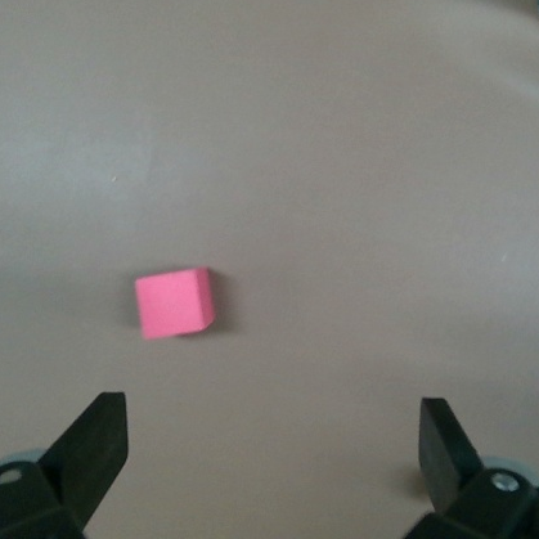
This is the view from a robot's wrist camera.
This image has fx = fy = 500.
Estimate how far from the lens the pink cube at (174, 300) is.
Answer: 48.0cm.
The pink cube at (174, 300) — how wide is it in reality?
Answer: 7.2cm.
